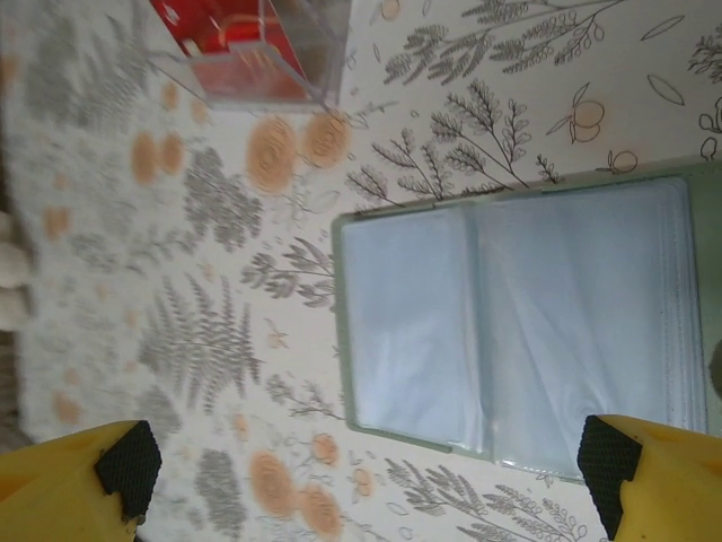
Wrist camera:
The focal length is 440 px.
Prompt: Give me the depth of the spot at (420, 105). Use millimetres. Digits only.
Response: 185

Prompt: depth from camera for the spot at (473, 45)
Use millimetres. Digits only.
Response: 169

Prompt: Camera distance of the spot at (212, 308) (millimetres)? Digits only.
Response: 289

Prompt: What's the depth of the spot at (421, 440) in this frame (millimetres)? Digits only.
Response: 194

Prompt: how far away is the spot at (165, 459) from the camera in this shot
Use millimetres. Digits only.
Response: 344

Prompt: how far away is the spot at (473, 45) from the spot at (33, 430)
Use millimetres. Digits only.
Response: 670

